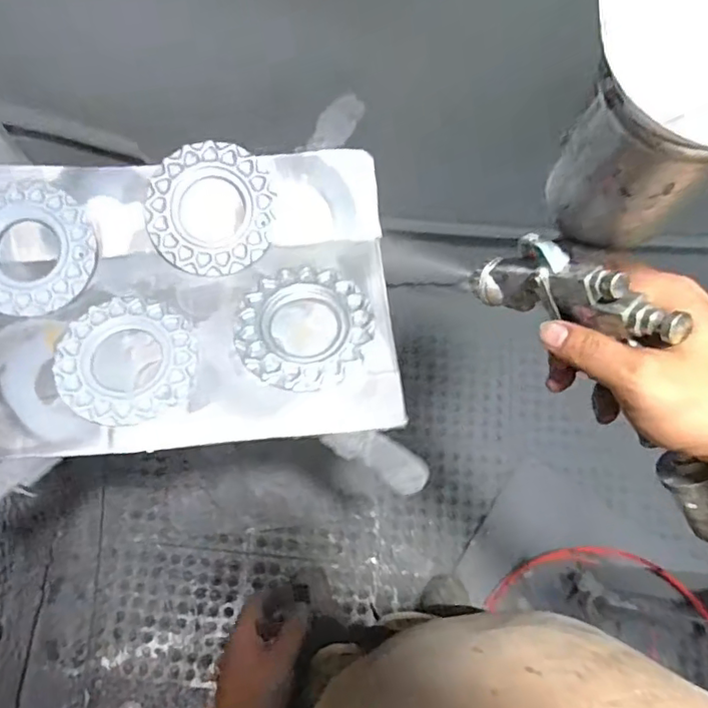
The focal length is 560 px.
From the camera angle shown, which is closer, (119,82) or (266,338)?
(266,338)

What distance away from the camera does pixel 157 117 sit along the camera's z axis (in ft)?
3.230

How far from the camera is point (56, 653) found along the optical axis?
3.683 ft

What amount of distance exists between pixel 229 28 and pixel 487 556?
3.886ft

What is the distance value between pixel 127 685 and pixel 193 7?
130.7 centimetres

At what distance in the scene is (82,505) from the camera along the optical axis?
1.209m

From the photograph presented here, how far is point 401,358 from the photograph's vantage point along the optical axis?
1.457 m

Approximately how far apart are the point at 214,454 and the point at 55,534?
394 mm

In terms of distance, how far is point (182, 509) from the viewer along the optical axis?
1.284m

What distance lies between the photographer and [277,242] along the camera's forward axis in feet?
2.362

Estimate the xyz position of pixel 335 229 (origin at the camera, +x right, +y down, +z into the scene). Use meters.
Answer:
(-0.026, -0.153, 0.734)

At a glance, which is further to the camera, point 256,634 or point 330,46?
point 330,46

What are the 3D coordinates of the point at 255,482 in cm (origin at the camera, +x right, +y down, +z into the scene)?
(-23.9, 31.2, 131.6)

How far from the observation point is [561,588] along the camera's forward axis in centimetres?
123.9

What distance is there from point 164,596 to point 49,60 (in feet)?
3.465

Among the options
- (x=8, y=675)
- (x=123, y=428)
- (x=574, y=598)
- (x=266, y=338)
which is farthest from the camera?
(x=574, y=598)

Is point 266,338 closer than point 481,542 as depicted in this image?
Yes

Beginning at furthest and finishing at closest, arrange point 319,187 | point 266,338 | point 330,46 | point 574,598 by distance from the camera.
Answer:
point 574,598 → point 330,46 → point 319,187 → point 266,338

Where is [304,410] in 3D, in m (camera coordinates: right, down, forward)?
(-0.056, 0.065, 0.622)

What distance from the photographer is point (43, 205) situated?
27.15 inches

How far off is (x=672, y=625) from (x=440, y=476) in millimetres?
538

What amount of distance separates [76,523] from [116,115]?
0.847 metres

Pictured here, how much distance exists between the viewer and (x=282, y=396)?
63.0 cm
